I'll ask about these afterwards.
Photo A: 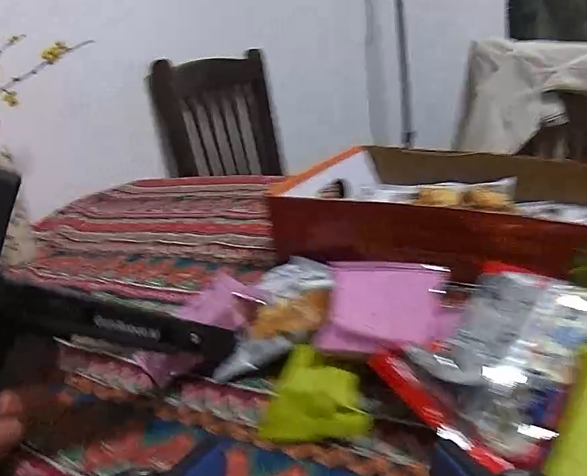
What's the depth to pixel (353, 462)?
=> Around 229 millimetres.
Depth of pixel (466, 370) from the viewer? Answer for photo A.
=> Around 221 millimetres.
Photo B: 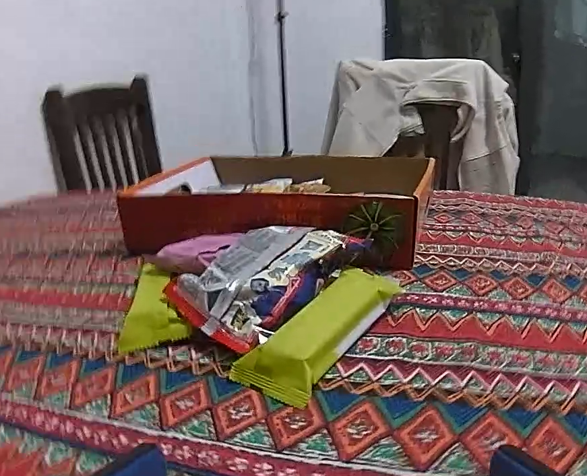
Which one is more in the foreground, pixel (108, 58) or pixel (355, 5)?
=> Pixel (108, 58).
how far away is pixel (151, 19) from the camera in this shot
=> Around 1379 millimetres.
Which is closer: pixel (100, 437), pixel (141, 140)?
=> Pixel (100, 437).
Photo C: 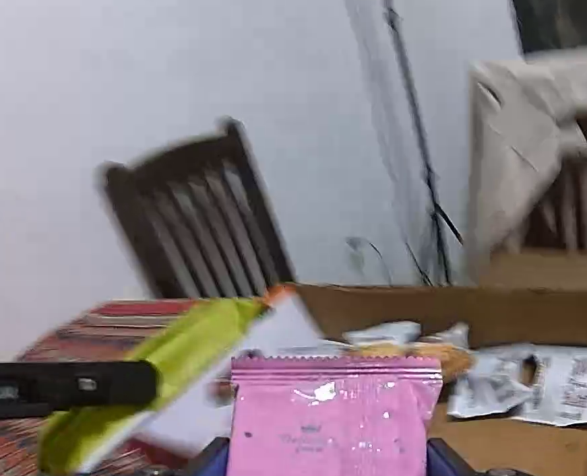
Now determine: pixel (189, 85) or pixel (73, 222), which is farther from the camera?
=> Pixel (189, 85).
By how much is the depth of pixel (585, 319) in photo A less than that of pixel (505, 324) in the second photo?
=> 109 millimetres.
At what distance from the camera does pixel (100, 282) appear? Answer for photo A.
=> Around 491 millimetres.
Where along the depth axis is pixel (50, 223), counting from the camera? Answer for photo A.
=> Around 745 millimetres.
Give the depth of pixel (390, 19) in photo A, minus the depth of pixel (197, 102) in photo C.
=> 611 millimetres.
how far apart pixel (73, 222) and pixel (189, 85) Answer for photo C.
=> Around 422 millimetres.
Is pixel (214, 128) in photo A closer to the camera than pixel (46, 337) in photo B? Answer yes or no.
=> No.
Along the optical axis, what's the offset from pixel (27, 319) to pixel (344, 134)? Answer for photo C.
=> Around 812 millimetres.
